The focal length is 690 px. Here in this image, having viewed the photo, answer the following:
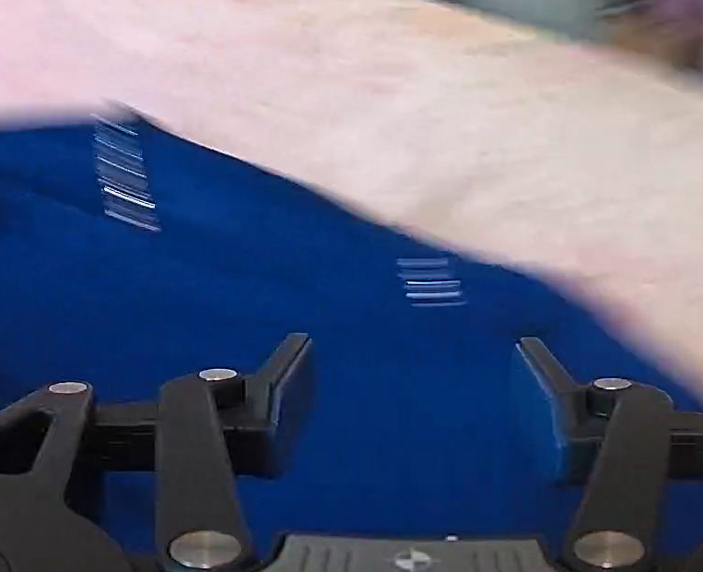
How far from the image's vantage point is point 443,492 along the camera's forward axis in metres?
0.246

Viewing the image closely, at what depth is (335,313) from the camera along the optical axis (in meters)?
0.316

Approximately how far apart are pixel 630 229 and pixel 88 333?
0.324m

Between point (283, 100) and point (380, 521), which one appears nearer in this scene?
point (380, 521)

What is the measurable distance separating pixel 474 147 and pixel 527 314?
6.84 inches

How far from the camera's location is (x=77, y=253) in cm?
31.7

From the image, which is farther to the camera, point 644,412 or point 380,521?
point 380,521

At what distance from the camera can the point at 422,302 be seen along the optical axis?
32.6 cm

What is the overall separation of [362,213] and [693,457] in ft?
0.958

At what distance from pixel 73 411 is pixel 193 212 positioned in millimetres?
270

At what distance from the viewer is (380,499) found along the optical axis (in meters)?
0.240

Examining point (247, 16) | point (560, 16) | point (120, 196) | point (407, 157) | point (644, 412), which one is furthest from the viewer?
point (560, 16)

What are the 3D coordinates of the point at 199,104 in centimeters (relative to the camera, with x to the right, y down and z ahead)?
(-10.7, -12.3, 45.4)

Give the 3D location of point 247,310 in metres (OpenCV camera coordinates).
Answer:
(-0.047, 0.012, 0.309)

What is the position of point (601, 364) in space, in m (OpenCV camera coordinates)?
(0.117, 0.040, 0.308)

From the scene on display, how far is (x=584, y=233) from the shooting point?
0.399 m

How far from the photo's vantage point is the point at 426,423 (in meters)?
0.272

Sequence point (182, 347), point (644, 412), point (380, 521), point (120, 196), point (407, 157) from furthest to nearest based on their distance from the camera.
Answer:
point (407, 157), point (120, 196), point (182, 347), point (380, 521), point (644, 412)

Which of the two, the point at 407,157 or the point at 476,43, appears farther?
the point at 476,43

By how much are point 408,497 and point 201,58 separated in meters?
0.393

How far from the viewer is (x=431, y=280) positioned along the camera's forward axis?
0.337 meters

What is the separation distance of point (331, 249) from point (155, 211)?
0.309 ft

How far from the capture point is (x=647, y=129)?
1.723 ft
